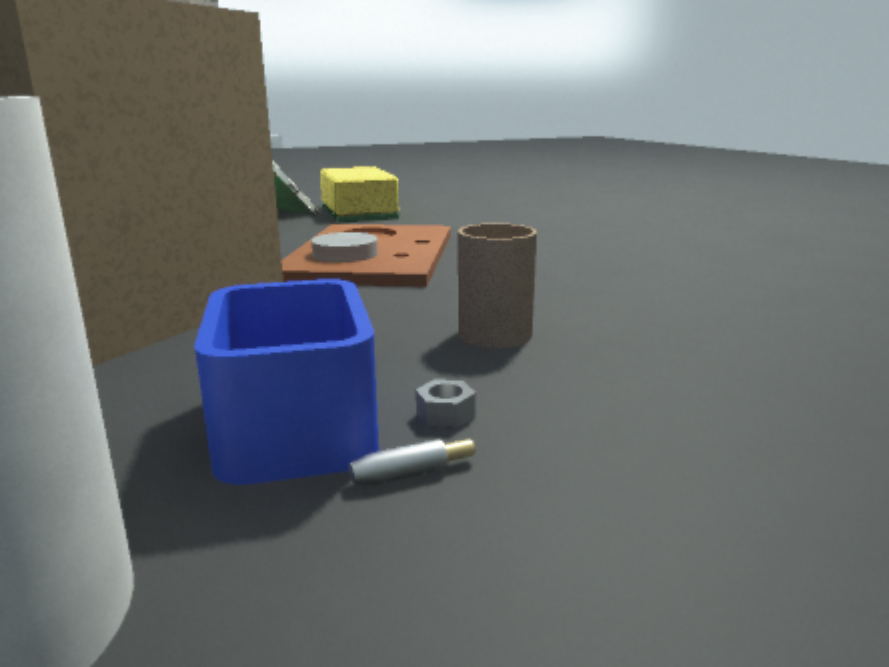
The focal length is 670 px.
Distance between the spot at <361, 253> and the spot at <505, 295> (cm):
15.9
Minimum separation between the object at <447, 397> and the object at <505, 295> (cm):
6.2
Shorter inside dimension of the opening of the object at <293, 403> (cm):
4.4
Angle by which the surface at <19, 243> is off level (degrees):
90
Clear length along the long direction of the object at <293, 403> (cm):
6.6
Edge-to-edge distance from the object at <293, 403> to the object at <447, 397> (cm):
1.7
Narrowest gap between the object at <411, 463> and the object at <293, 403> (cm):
0.5
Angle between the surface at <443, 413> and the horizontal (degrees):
88
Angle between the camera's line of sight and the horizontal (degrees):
20
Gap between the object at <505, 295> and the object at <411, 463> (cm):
9.9
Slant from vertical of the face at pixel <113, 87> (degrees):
0
